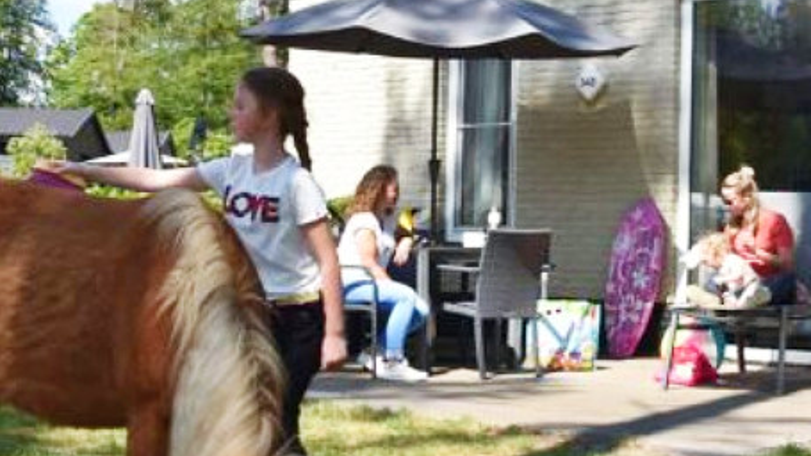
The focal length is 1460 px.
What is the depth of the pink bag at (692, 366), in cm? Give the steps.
Opposite edges: (666, 373), (717, 373)
Physical span ~ 30.5 cm
Span in the image = 717 - 666 = 51 px
Depth = focal length * physical span / span in the image = 1460 * 30.5 / 51 = 873.1 cm
